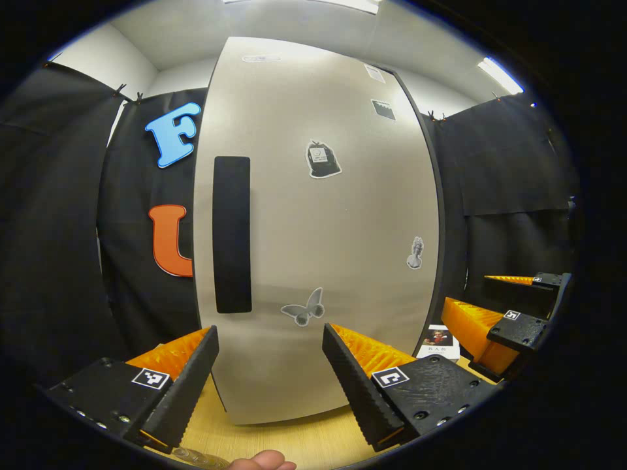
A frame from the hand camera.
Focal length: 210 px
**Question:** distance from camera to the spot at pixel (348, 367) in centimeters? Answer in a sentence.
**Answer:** That's 9.3 cm.

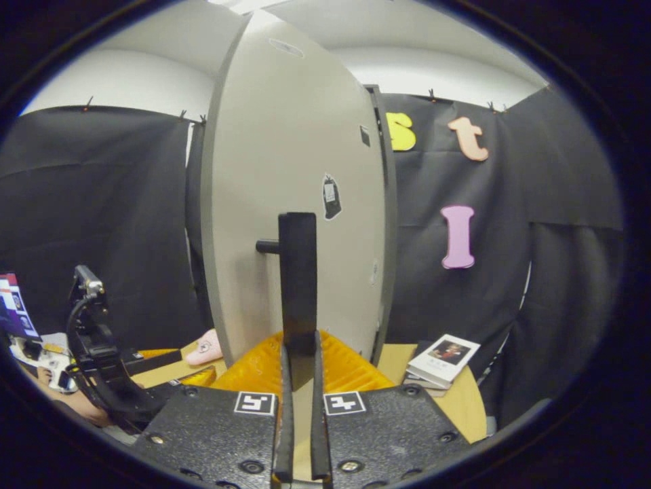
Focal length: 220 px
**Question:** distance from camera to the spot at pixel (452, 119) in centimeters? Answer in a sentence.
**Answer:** That's 83.7 cm.

